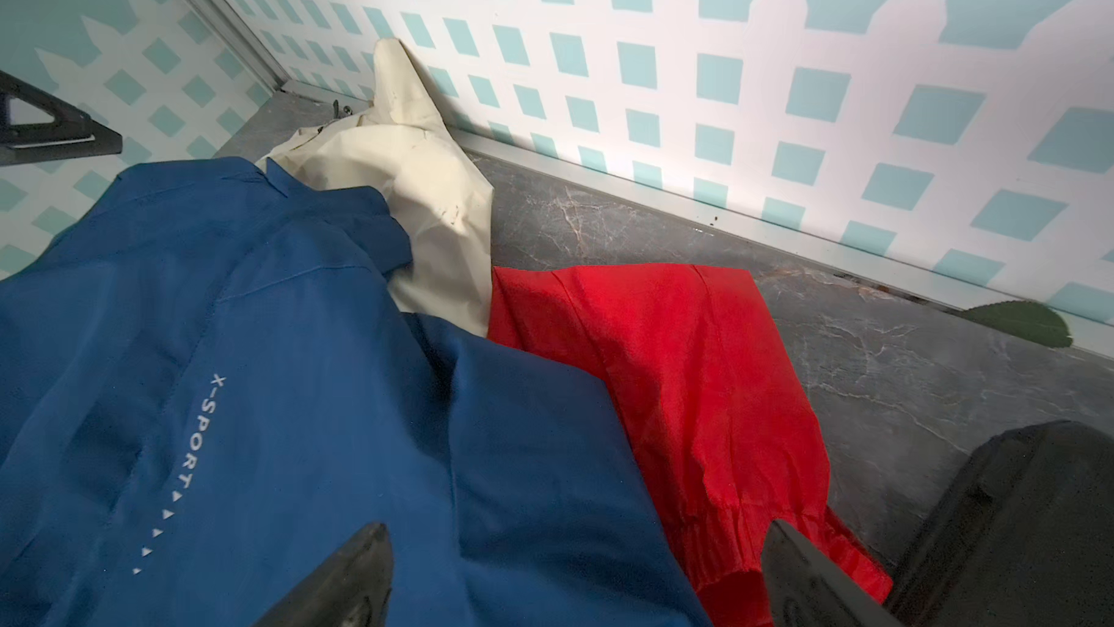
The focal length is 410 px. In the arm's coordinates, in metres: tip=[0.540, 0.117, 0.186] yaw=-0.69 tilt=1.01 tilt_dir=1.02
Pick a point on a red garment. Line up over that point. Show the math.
Red garment: at (669, 328)
Where the gripper would land: (616, 563)
Gap right in the image ≈ 0.030 m
Gap up in the image ≈ 0.117 m
Image right, in the arm's axes = (cos(yaw), sin(yaw)) = (cos(-0.69), sin(-0.69)) = (0.771, -0.637)
Image up, in the arm's axes = (-sin(yaw), cos(yaw)) = (0.637, 0.771)
Move = gap right × image right + gap up × image up = 0.030 × (0.771, -0.637) + 0.117 × (0.637, 0.771) = (0.098, 0.071) m
Target = tip + move = (0.540, 0.117) + (0.098, 0.071) = (0.638, 0.188) m
Length of the move = √(0.098² + 0.071²) = 0.121 m
Already lined up (within 0.02 m)? 0.121 ≥ 0.02, so no
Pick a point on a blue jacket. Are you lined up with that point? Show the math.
Blue jacket: at (234, 410)
Where the gripper would land: (616, 563)
Gap right in the image ≈ -0.200 m
Gap up in the image ≈ 0.065 m
Image right, in the arm's axes = (cos(yaw), sin(yaw)) = (cos(-0.69), sin(-0.69)) = (0.771, -0.637)
Image up, in the arm's axes = (-sin(yaw), cos(yaw)) = (0.637, 0.771)
Move = gap right × image right + gap up × image up = -0.200 × (0.771, -0.637) + 0.065 × (0.637, 0.771) = (-0.113, 0.178) m
Target = tip + move = (0.540, 0.117) + (-0.113, 0.178) = (0.427, 0.295) m
Length of the move = √((-0.113)² + 0.178²) = 0.211 m
Lined up (within 0.02 m)? 0.211 ≥ 0.02, so no
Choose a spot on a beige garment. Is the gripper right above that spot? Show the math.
Beige garment: at (388, 147)
Where the gripper would land: (616, 563)
Gap right in the image ≈ -0.211 m
Gap up in the image ≈ 0.324 m
Image right, in the arm's axes = (cos(yaw), sin(yaw)) = (cos(-0.69), sin(-0.69)) = (0.771, -0.637)
Image up, in the arm's axes = (-sin(yaw), cos(yaw)) = (0.637, 0.771)
Move = gap right × image right + gap up × image up = -0.211 × (0.771, -0.637) + 0.324 × (0.637, 0.771) = (0.044, 0.384) m
Target = tip + move = (0.540, 0.117) + (0.044, 0.384) = (0.584, 0.501) m
Length of the move = √(0.044² + 0.384²) = 0.387 m
Lined up (within 0.02 m)? 0.387 ≥ 0.02, so no
